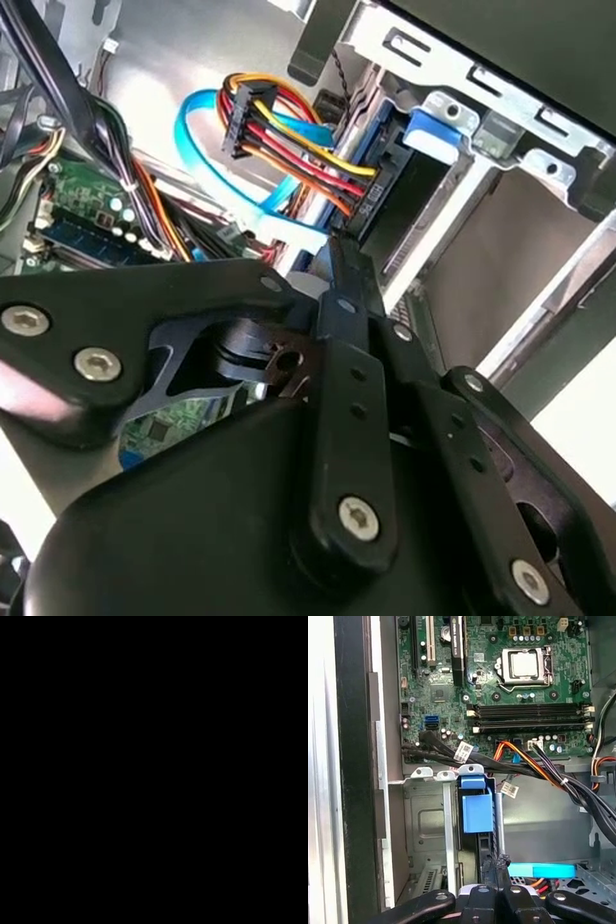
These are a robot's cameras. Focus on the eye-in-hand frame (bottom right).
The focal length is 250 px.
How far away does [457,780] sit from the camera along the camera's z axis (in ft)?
0.602

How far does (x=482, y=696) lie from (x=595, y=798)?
0.180 metres

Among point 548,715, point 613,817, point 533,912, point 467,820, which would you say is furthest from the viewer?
point 548,715

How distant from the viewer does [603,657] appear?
306mm

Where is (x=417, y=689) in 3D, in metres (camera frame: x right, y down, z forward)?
(-0.055, -0.101, 0.323)

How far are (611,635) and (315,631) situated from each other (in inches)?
14.54

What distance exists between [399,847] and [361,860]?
129 millimetres

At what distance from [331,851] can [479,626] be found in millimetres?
346

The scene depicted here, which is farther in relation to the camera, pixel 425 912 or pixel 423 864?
pixel 423 864

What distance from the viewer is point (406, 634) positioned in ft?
1.067

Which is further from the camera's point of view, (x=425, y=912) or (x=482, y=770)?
(x=482, y=770)

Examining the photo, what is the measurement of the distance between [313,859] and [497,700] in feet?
1.020

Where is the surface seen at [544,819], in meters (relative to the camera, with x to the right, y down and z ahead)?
(0.111, 0.067, 0.337)

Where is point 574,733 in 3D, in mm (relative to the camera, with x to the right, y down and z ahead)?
(148, -49, 324)

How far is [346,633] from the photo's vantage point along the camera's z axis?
164 millimetres

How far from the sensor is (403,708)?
0.320m

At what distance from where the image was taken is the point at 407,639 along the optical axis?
32.5 centimetres

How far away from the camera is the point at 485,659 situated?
0.325 metres

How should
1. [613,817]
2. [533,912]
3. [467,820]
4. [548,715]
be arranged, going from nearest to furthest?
[533,912], [467,820], [613,817], [548,715]

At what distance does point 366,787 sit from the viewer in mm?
161

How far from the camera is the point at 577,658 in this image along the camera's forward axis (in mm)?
326

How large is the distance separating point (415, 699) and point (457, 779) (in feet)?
0.580

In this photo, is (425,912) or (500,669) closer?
(425,912)
